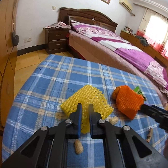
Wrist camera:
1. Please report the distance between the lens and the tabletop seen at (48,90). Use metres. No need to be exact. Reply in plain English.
The tabletop seen at (48,90) is at a depth of 0.19 meters.
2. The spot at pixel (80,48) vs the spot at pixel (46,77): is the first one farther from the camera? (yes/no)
yes
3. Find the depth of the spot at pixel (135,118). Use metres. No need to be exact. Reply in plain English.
The spot at pixel (135,118) is at a depth of 0.18 meters.
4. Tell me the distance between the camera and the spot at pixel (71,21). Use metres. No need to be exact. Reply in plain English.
In camera coordinates, the spot at pixel (71,21) has a depth of 1.29 meters.
